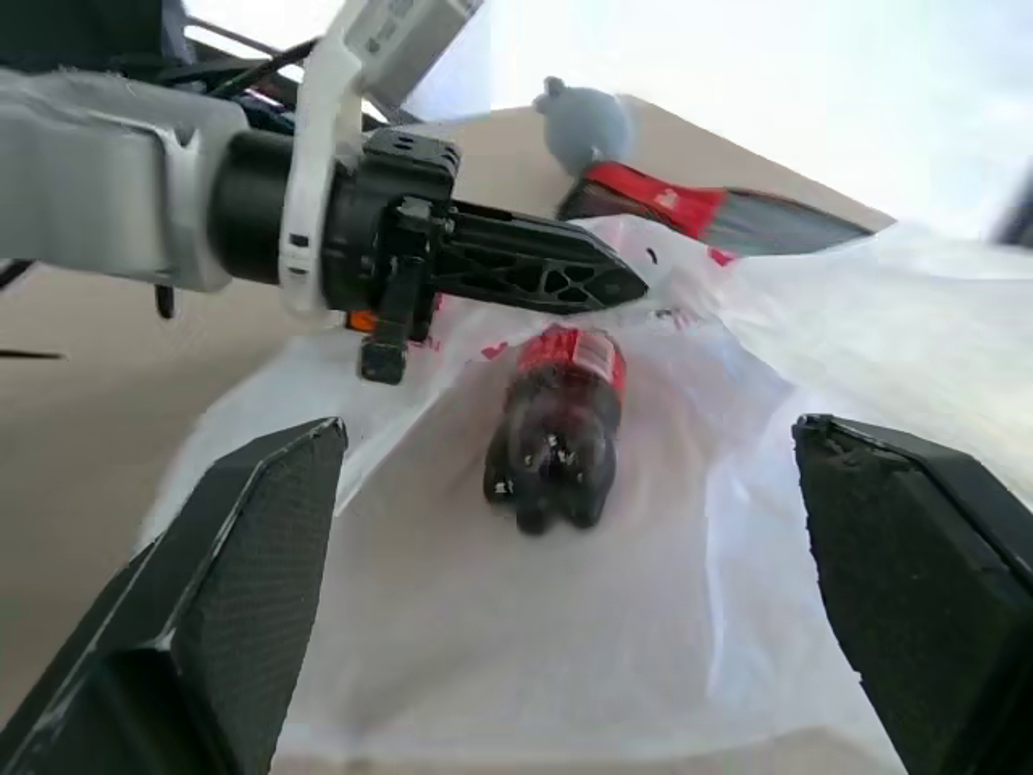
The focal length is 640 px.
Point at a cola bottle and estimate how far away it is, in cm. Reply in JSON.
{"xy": [551, 460], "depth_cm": 26.5}
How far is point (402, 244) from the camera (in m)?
0.198
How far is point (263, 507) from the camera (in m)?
0.072
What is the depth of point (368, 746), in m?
0.215
